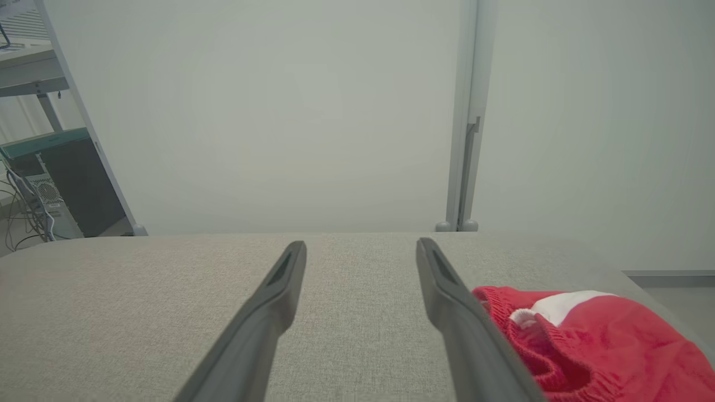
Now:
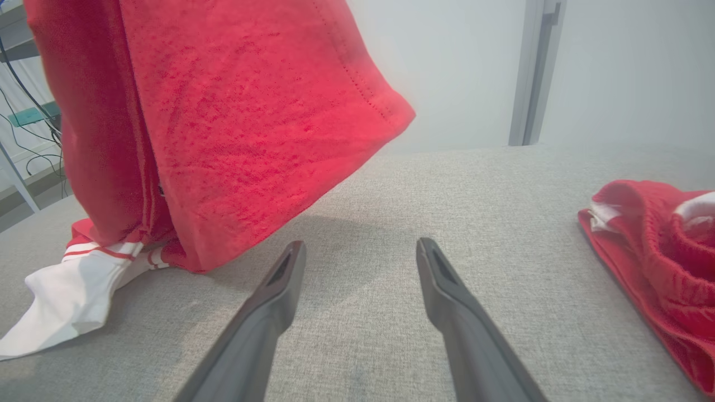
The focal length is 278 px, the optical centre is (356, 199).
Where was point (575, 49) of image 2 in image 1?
[495, 147]
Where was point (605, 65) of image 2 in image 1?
[520, 160]
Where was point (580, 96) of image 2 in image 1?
[503, 183]
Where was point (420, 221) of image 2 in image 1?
[348, 306]
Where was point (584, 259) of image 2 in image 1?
hidden
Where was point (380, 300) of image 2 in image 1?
[302, 381]
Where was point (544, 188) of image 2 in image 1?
hidden
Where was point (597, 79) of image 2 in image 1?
[515, 171]
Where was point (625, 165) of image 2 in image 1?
[514, 259]
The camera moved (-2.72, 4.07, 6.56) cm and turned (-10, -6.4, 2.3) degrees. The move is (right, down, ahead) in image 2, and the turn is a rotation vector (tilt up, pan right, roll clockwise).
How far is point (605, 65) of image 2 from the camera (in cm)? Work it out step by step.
Same point in image 1: (520, 160)
Lens distortion: too large to triangulate
Depth by eye ~ 51.0 cm
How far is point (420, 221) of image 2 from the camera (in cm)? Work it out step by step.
Same point in image 1: (348, 306)
Lens distortion: small
Corrected for the turn = (348, 306) rotated by (10, 6.4, -2.3) degrees = (382, 253)
Shift in x = 382 - 420 = -38 px
Pixels from centre = 382 - 356 = 26 px
Depth = (focal length * move right - pixels from centre * move ahead) / shift = (278 * (-2.72) - 26 * 6.56) / (-38) = (-756.16 - 170.56) / (-38) = -926.72 / (-38) = 24.4 cm
